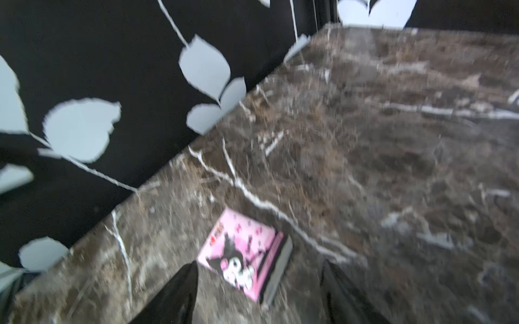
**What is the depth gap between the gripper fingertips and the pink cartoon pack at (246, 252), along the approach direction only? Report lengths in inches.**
1.8 in ahead.

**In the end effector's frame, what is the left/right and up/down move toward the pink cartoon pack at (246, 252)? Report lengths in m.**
To line the gripper up with the pink cartoon pack at (246, 252) in its own frame, it should move 0.010 m left and 0.043 m down.

